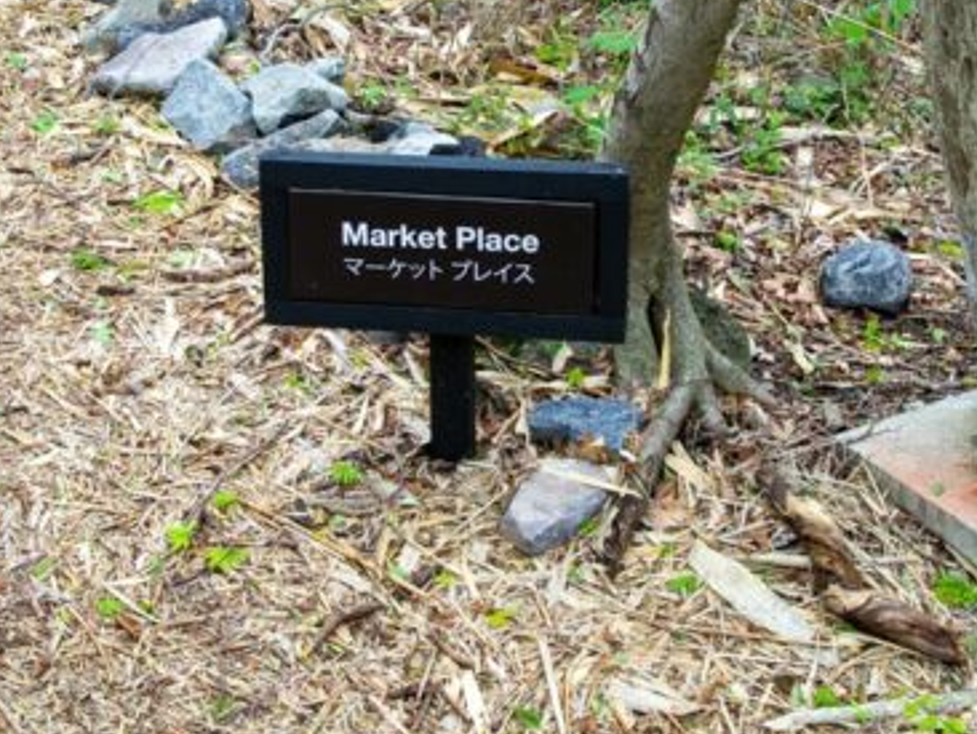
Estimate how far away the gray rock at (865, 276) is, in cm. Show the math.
Edge pixels: (819, 276), (912, 276)
Physical span ≈ 16.2 cm
Span in the image = 912 − 819 = 93 px
Focal length ≈ 1860 px
Depth = focal length × physical span ÷ span in the image = 1860 × 16.2 ÷ 93 = 324.0 cm
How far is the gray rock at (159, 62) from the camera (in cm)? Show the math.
Edge pixels: (109, 97), (219, 18)
Physical span ≈ 26.4 cm
Span in the image = √((219 − 109)² + (97 − 18)²) = 135 px
Depth = focal length × physical span ÷ span in the image = 1860 × 26.4 ÷ 135 = 363.7 cm
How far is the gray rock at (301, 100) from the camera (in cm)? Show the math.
Edge pixels: (251, 117), (343, 88)
Physical span ≈ 17.7 cm
Span in the image = √((343 − 251)² + (117 − 88)²) = 96 px
Depth = focal length × physical span ÷ span in the image = 1860 × 17.7 ÷ 96 = 342.9 cm
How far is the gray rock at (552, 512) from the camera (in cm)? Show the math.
Edge pixels: (593, 463), (515, 549)
Physical span ≈ 16.0 cm
Span in the image = √((593 − 515)² + (549 − 463)²) = 116 px
Depth = focal length × physical span ÷ span in the image = 1860 × 16.0 ÷ 116 = 256.6 cm
